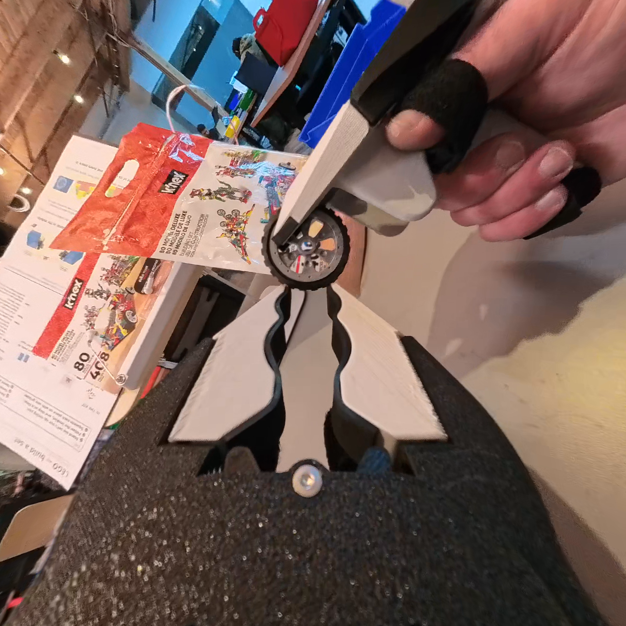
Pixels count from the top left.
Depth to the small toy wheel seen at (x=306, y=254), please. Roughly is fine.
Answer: Roughly 0.14 m from the viewpoint.
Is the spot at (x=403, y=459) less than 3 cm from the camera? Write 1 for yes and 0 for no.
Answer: 0
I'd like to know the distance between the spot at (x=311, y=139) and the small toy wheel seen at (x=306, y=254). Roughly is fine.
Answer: approx 0.36 m
